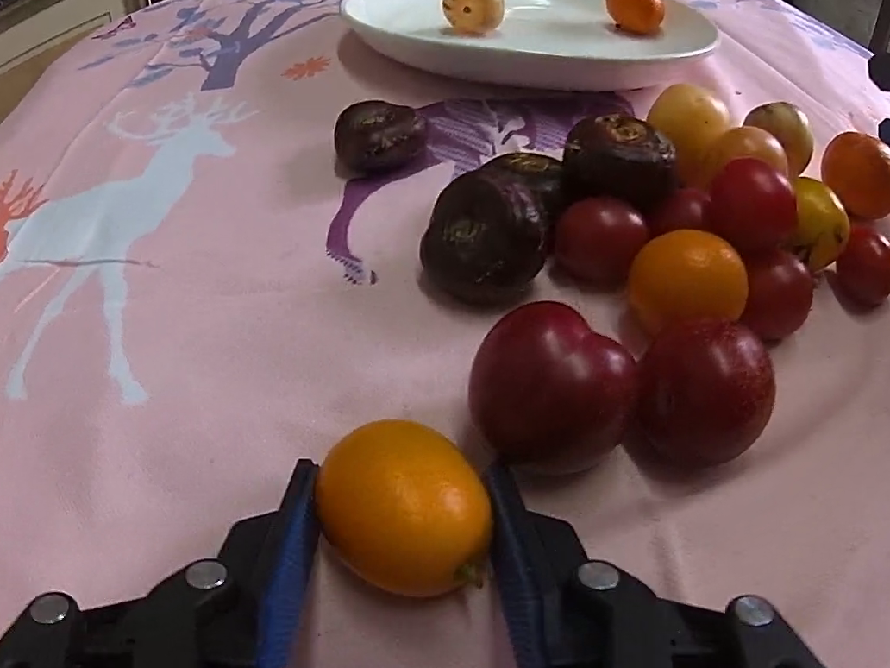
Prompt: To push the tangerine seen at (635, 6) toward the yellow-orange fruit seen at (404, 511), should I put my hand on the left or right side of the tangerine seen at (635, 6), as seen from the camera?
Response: right

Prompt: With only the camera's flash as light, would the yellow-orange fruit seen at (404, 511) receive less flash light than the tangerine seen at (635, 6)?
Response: no

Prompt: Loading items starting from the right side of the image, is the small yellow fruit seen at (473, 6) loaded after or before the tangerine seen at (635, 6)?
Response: after

